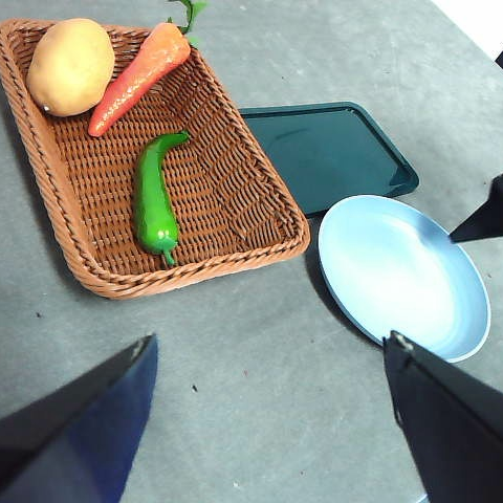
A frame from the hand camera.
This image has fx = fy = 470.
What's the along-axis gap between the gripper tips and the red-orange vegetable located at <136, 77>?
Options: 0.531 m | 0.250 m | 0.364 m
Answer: 0.364 m
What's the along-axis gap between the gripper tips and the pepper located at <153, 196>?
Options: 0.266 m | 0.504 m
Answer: 0.266 m
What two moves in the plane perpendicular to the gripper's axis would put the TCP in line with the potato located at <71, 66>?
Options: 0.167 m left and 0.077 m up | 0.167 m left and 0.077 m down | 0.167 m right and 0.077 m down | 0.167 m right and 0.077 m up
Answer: 0.167 m left and 0.077 m up
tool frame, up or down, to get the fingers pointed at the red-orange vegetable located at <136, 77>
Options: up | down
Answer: up
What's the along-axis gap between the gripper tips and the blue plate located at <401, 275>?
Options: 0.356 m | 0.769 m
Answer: 0.356 m
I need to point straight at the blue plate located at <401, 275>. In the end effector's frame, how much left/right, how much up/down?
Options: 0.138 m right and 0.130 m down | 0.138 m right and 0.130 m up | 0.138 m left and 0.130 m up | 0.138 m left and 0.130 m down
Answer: 0.138 m right and 0.130 m down
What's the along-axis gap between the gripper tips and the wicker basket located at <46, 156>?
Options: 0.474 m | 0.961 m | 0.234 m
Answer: 0.234 m
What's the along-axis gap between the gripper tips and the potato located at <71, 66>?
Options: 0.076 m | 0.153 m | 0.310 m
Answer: 0.310 m
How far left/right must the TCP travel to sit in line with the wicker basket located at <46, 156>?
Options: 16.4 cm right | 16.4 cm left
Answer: 16.4 cm left
